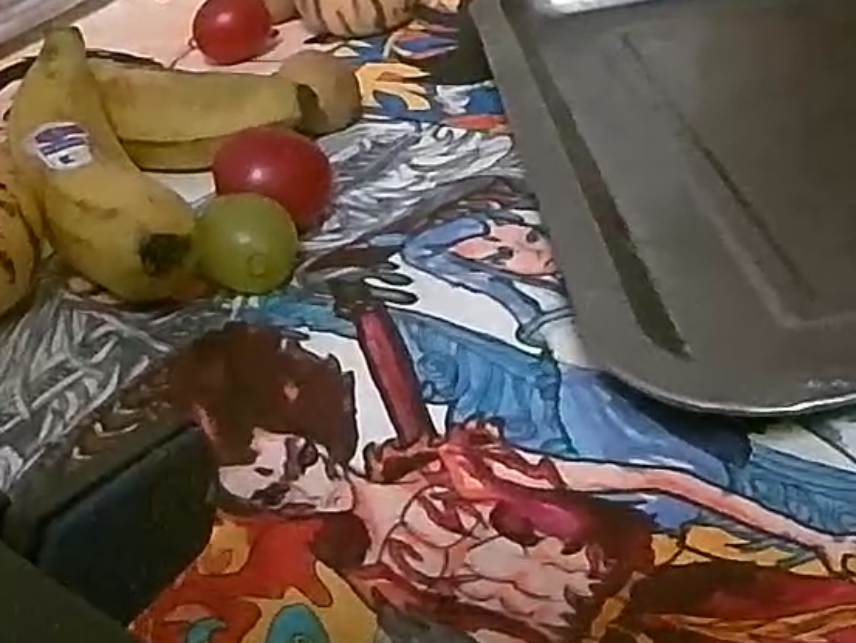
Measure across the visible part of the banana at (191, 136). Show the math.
Real size: about 3.0 cm
Endpoints: (188, 171), (197, 74)
Apparent size = sqrt((197 - 188)^2 + (171 - 74)^2) = 97 px
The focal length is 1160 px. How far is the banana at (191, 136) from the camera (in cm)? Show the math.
Depth = focal length * real size / apparent size = 1160 * 3.0 / 97 = 35.9 cm
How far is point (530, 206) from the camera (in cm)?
30.4
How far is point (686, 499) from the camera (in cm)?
20.6
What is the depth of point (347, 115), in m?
0.367
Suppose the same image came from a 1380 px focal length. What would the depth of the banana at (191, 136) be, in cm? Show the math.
Depth = focal length * real size / apparent size = 1380 * 3.0 / 97 = 42.7 cm
